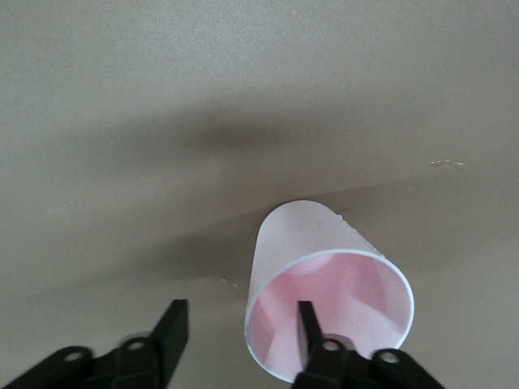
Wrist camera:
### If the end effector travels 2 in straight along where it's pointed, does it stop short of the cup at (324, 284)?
No

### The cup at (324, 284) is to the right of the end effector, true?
Yes

